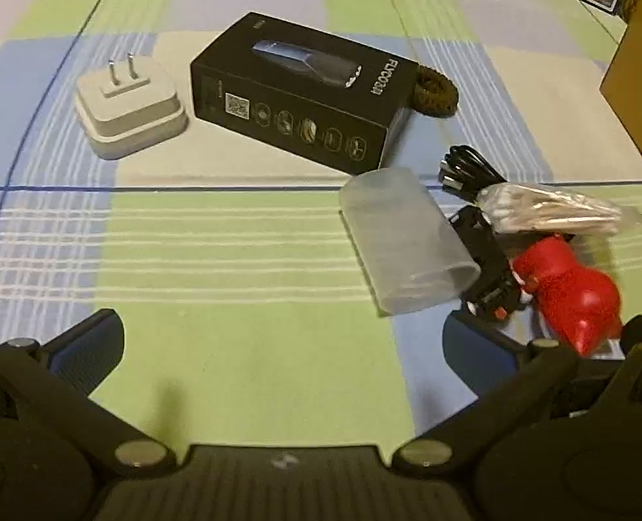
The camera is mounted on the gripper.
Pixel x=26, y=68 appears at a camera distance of 31.1 centimeters.
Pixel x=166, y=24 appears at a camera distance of 36.1 centimeters.
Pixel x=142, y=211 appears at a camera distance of 25.7 centimeters.
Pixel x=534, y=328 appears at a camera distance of 24.6 centimeters.
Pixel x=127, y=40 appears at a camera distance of 34.3 centimeters.
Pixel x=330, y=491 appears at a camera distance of 5.8 centimeters.
